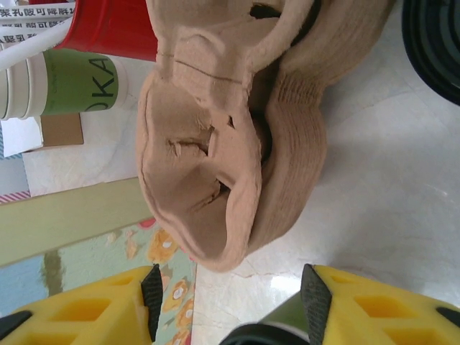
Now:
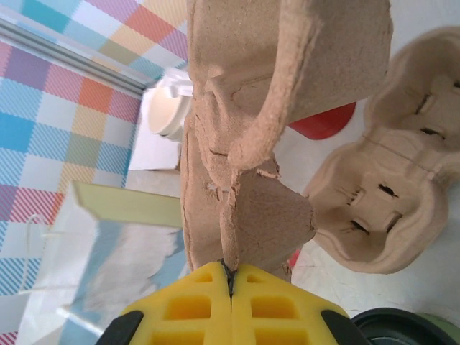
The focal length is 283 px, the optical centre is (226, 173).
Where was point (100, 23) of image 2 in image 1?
out of view
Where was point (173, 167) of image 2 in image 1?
[41, 145]
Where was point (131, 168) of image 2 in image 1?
[7, 154]
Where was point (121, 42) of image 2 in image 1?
out of view
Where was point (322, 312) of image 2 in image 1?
on the gripper
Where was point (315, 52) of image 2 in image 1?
moved
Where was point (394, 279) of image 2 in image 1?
[301, 232]
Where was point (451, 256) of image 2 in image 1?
[357, 192]
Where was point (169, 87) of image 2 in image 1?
out of view
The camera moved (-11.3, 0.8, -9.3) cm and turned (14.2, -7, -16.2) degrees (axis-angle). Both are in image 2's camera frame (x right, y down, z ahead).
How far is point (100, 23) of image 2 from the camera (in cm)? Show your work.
In image 1: out of view, so can't triangulate
Estimated depth: about 65.1 cm
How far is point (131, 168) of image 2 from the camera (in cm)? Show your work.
In image 1: (7, 154)
Lens distortion: small
Without the rotation = (7, 154) rotated by (-14.2, 7, 16.2) degrees = (62, 172)
Disparity in x = 62 - 131 = -69 px
Pixels from centre = 62 - 226 = -164 px
Depth = (focal length * move right - pixels from centre * move ahead) / disparity = (283 * (-11.3) - (-164) * (-9.3)) / (-69) = (-3197.9 - 1525.2) / (-69) = -4723.1 / (-69) = 68.5 cm
